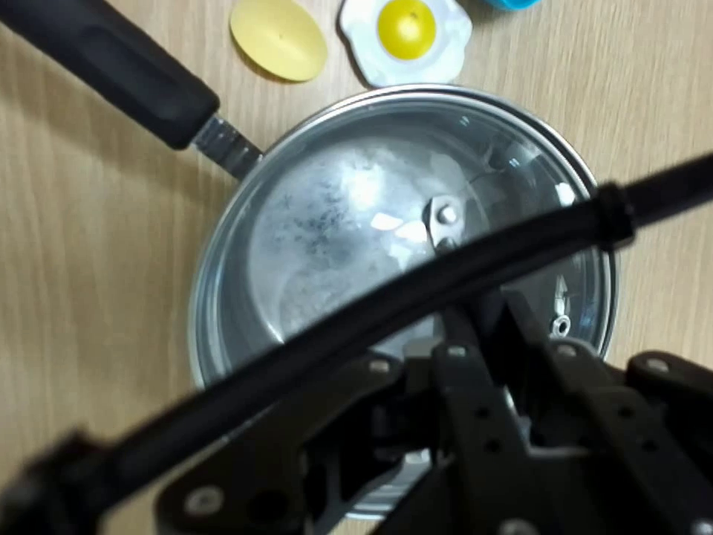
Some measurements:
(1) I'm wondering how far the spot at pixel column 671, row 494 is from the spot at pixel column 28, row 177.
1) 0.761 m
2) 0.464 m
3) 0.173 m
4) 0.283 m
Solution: 4
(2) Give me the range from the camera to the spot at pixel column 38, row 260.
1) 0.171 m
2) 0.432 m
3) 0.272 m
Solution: 3
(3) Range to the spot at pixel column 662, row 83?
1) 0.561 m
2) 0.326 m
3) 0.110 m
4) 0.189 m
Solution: 2
